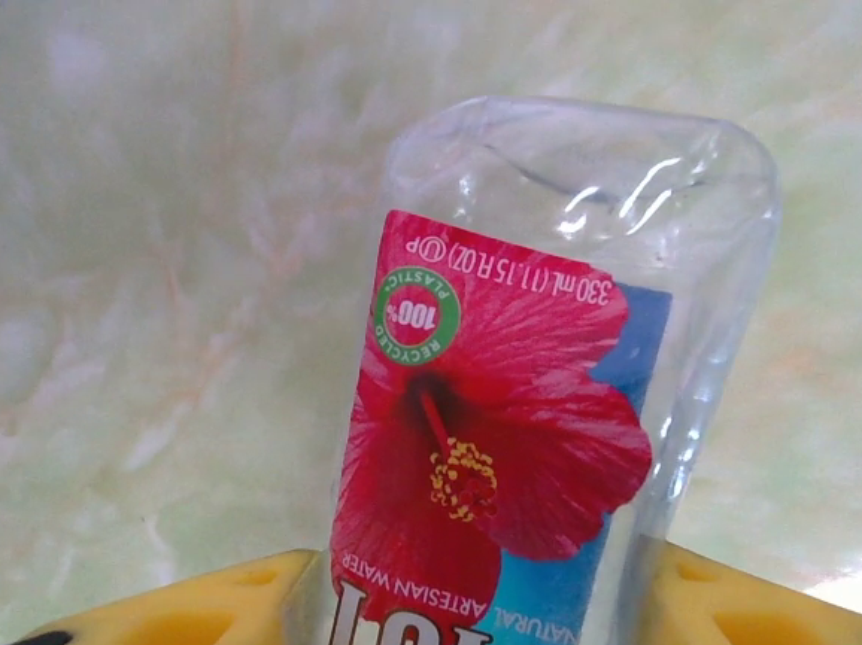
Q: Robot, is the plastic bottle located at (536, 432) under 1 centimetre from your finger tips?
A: No.
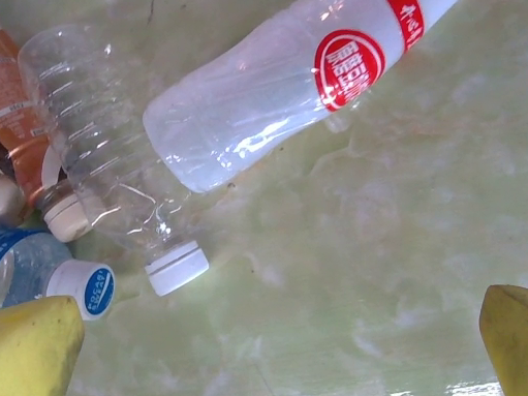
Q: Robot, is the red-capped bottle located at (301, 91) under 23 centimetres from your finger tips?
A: Yes.
